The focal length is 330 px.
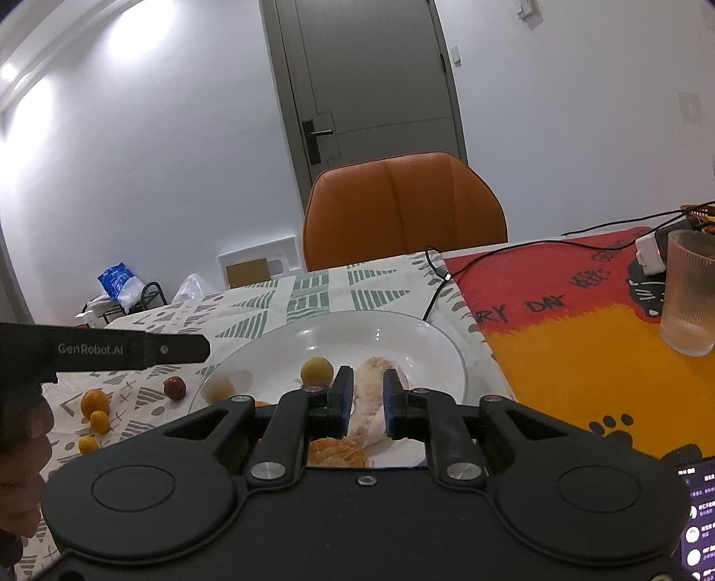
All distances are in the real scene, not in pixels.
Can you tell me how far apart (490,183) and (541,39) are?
806mm

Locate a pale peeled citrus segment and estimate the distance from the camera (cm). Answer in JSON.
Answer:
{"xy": [369, 402], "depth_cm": 23.2}

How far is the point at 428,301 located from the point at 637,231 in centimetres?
47.3

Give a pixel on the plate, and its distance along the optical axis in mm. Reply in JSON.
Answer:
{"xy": [402, 330], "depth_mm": 287}

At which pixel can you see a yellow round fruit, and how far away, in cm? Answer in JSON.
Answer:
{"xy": [317, 371], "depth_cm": 25.9}

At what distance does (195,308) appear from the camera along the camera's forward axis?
52.2cm

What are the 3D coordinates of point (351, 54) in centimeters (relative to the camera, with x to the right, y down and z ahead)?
(-8.3, -123.4, 138.6)

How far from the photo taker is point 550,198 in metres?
0.968

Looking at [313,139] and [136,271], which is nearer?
[313,139]

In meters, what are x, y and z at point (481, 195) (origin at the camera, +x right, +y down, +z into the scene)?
(0.275, -0.238, 0.743)

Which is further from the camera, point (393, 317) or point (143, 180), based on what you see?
point (143, 180)

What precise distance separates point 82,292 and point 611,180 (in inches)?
115.53

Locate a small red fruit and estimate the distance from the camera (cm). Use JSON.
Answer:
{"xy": [174, 387], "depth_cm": 29.4}

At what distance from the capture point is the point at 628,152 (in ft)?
1.768

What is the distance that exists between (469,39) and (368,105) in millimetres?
626

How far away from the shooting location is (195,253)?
1752 millimetres

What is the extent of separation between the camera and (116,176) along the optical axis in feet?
4.963

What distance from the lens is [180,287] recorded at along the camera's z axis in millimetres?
1817

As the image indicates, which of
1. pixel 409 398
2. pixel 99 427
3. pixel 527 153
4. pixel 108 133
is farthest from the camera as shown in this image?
pixel 108 133

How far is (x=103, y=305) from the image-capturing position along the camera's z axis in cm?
165.6

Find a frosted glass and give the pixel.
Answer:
(690, 295)

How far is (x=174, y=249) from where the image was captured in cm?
173.2
